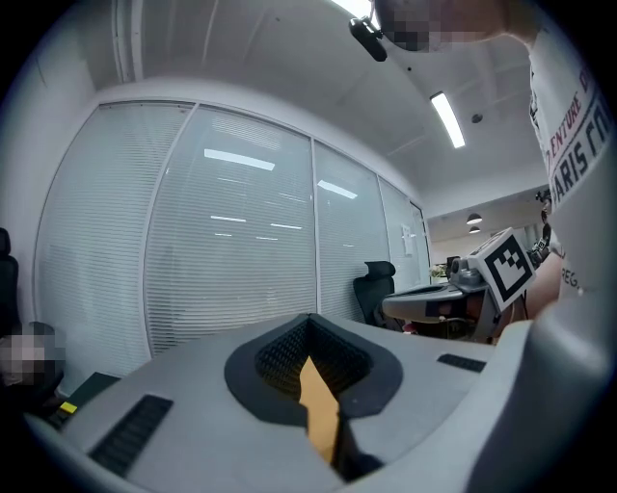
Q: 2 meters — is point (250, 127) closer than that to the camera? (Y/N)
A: Y.
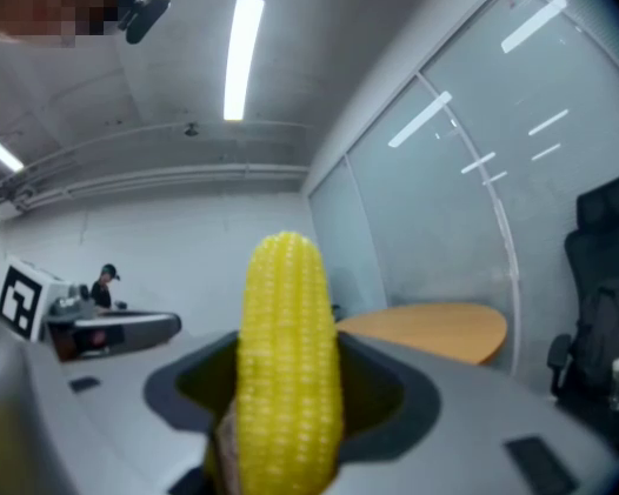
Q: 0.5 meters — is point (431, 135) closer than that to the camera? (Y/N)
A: N.
